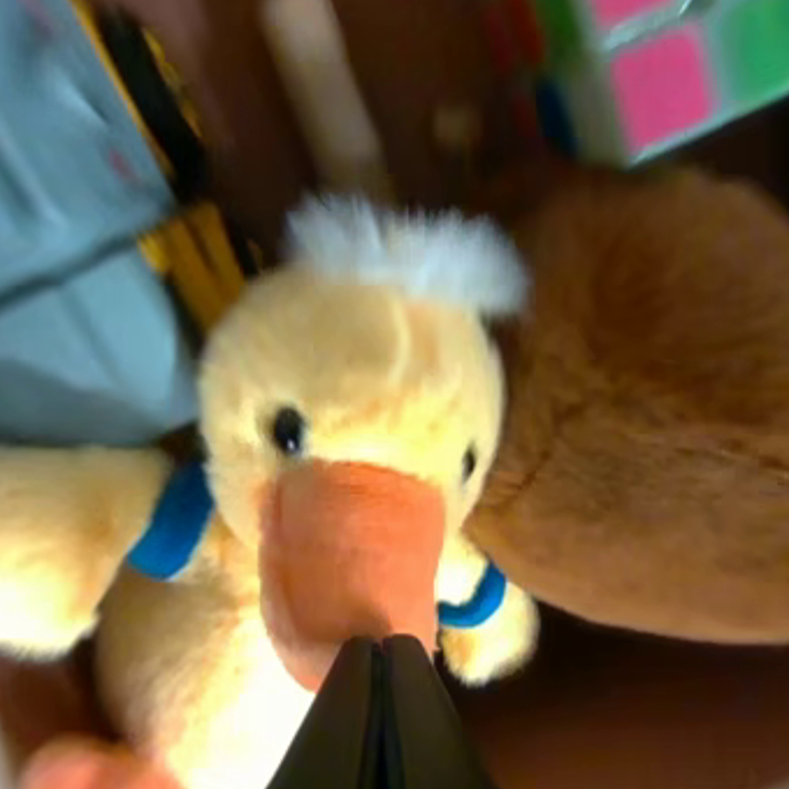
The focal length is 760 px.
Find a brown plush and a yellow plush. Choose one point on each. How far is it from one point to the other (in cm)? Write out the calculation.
Brown plush: at (741, 490), depth ≈ 10.8 cm
Yellow plush: at (353, 402), depth ≈ 10.4 cm
Gap in the image plane ≈ 5.7 cm
Depth gap = 10.8 - 10.4 = 0.4 cm
Distance = √(gap in the image plane² + depth gap²) = √(5.7² + 0.4²) = 5.7 cm
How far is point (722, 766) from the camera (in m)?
0.147
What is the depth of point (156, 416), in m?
0.117
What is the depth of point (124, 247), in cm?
11.1
